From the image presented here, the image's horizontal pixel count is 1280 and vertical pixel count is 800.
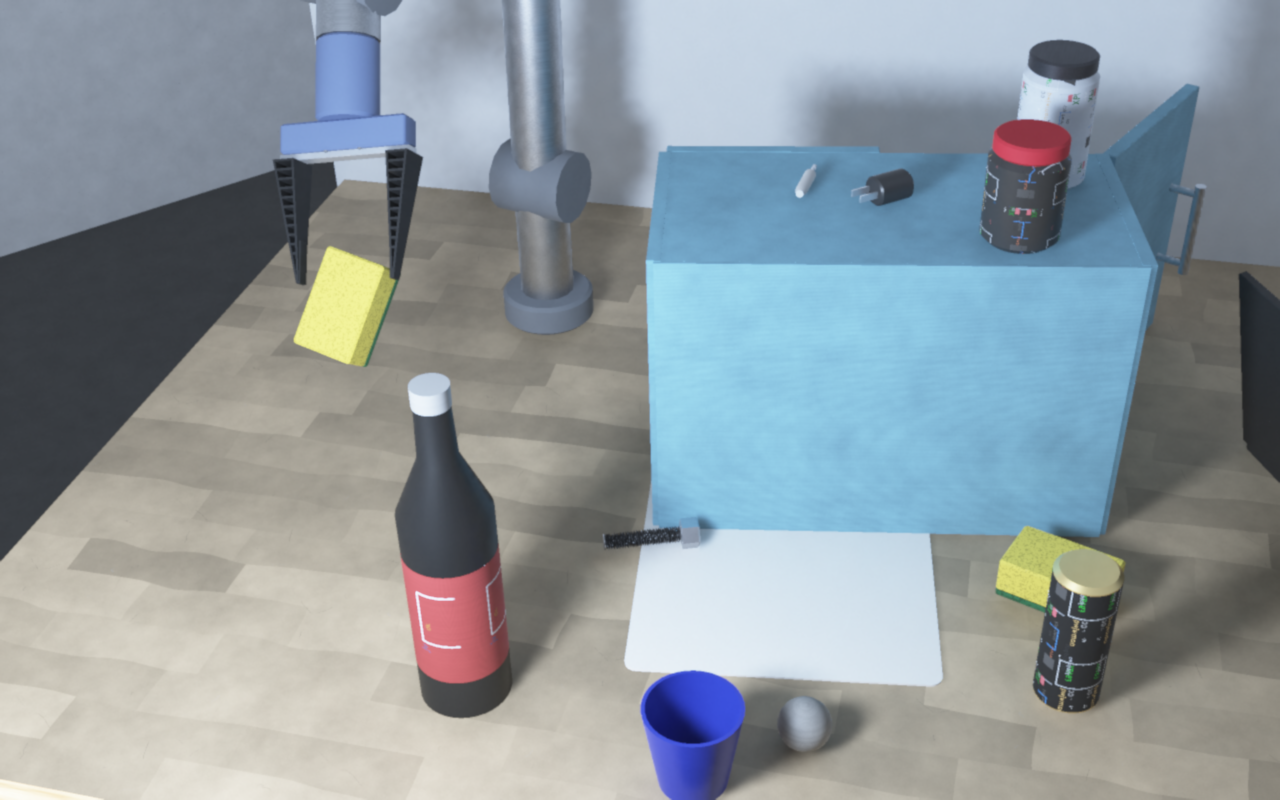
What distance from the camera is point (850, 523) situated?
1.39m

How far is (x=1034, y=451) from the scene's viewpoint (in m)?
1.33

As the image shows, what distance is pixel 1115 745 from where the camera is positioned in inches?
46.45

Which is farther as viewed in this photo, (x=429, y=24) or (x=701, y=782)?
(x=429, y=24)

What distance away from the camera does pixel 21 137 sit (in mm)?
3101

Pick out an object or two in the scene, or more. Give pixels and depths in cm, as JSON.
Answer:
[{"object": "can", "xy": [1077, 630], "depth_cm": 115.4}, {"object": "plug", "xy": [806, 181], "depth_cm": 134.1}]

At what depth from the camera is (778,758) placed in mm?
1177

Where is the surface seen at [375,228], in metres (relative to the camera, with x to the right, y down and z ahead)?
(-0.336, -0.218, 1.915)

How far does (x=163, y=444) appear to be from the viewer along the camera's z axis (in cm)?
154.1

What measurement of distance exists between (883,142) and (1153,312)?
37.8 cm

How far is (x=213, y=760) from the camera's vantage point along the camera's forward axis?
119.0 cm

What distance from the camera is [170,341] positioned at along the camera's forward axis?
2.89 metres

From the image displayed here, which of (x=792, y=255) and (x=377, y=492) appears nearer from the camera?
(x=792, y=255)

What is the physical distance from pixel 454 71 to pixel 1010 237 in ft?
2.96

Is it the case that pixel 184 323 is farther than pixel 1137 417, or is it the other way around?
pixel 184 323

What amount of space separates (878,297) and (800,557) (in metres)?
0.26

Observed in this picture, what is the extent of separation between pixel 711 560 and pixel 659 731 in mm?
245

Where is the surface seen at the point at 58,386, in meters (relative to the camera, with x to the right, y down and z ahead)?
(-1.071, -0.025, 2.773)
